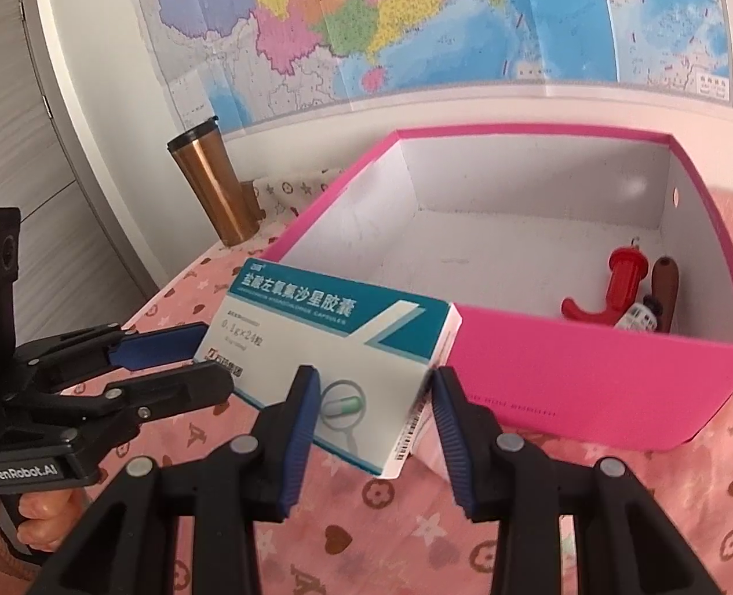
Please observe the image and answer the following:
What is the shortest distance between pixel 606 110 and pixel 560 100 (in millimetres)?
50

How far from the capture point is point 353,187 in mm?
309

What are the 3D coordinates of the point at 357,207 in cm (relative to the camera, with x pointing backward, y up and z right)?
(-31.9, 8.3, -0.9)

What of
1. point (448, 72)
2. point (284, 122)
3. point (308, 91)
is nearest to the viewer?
point (448, 72)

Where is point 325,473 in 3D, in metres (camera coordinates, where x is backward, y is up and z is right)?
(-0.215, -0.117, -0.028)

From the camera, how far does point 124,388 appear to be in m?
0.109

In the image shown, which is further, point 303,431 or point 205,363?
point 205,363

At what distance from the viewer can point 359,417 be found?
116mm

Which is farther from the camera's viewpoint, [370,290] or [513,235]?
[513,235]

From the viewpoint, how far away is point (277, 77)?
0.430 metres

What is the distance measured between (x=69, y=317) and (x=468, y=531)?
1.522 m

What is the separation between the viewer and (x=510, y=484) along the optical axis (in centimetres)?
6.6

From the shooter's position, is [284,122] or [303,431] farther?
[284,122]

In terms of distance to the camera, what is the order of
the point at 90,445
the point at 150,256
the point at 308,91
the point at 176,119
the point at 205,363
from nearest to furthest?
the point at 90,445 → the point at 205,363 → the point at 308,91 → the point at 176,119 → the point at 150,256

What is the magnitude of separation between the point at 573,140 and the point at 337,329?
287 millimetres

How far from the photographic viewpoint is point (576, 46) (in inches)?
8.86

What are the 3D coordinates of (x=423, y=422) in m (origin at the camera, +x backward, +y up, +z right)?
(-0.125, -0.047, 0.021)

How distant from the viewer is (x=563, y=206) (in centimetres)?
31.9

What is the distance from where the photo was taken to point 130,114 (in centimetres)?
74.1

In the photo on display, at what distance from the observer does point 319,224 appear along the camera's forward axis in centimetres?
28.0

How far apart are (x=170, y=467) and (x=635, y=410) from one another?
0.640ft

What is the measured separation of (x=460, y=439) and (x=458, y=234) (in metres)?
0.308

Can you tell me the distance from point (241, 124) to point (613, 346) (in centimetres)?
61.5
